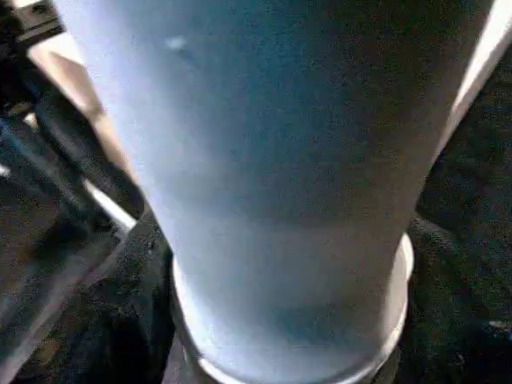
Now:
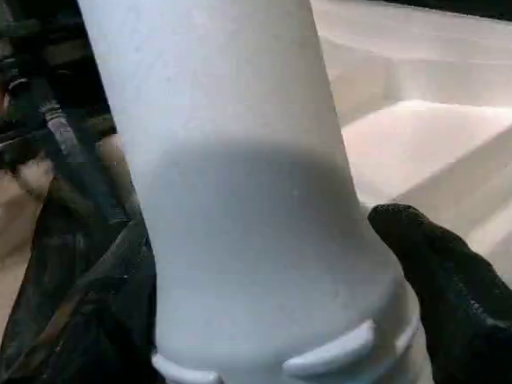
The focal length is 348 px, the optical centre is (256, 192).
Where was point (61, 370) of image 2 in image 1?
on the gripper
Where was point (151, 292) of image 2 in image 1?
on the gripper
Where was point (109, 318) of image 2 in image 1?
on the gripper
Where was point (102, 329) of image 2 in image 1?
on the gripper
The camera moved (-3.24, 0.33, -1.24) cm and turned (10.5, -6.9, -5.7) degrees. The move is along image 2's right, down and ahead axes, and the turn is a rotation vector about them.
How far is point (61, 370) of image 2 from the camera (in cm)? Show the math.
Same point in image 1: it moves with the camera, so can't triangulate
Depth by eye ≈ 5.6 cm
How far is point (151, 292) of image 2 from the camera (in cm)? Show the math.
Same point in image 1: it moves with the camera, so can't triangulate
Depth by eye ≈ 6.9 cm
